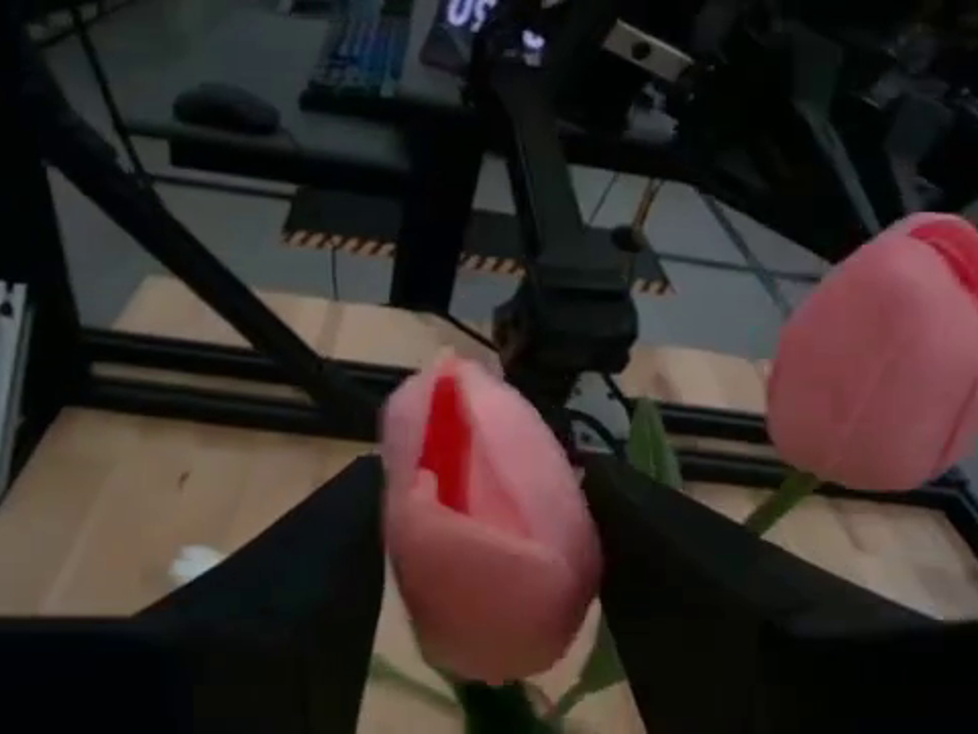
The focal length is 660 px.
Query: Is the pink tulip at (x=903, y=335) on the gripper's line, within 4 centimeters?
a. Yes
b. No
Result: b
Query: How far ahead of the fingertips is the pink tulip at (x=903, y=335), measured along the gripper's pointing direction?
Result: 0.5 inches
